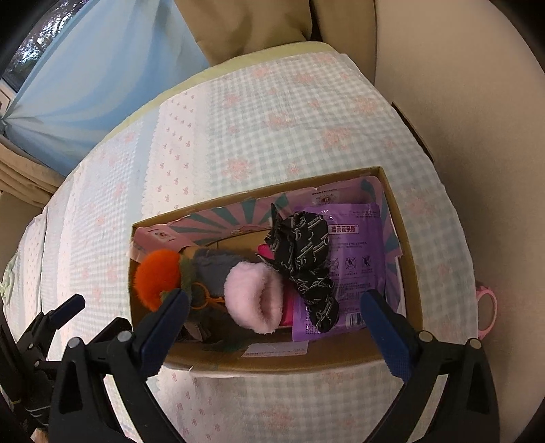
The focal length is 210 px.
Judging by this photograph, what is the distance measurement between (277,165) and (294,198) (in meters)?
0.130

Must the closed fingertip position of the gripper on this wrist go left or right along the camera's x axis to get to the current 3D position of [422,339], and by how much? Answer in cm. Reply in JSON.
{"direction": "right", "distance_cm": 6.0}

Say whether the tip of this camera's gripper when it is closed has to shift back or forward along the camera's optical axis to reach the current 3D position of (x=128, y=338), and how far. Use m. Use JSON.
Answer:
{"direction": "back", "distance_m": 0.068}

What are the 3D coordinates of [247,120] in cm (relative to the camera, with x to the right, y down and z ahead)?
(-4.8, -21.8, 36.8)

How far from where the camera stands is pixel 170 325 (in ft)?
0.270

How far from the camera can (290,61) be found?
40.1cm

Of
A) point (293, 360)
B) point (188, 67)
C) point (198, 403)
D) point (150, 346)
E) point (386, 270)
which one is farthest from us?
point (188, 67)

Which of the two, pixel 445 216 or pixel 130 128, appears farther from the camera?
pixel 130 128

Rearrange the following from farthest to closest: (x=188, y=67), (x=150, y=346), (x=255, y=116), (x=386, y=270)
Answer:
(x=188, y=67), (x=255, y=116), (x=386, y=270), (x=150, y=346)

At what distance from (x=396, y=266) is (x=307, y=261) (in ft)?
0.279

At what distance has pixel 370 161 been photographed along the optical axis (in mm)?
281

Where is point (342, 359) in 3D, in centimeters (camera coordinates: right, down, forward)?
(5.7, 10.5, 14.3)

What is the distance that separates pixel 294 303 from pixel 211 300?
8.8cm

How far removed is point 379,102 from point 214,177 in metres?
0.342

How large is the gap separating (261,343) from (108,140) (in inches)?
32.98

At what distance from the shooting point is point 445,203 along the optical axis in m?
0.226

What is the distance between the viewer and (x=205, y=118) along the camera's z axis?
1.331 ft

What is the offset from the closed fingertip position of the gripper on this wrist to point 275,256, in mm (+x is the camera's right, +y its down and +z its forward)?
(2, -13, 73)

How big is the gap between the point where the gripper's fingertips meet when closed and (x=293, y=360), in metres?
0.086

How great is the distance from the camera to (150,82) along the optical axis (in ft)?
2.032

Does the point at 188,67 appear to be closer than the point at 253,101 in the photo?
No

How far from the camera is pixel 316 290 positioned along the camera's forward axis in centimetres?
18.2

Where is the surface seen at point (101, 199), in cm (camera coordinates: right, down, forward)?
(-49.5, -9.2, 45.4)

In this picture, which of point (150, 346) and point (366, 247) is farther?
point (366, 247)

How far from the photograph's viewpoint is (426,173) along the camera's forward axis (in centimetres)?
24.6

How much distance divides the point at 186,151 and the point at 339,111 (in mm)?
314

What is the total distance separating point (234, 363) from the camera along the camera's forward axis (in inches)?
6.58
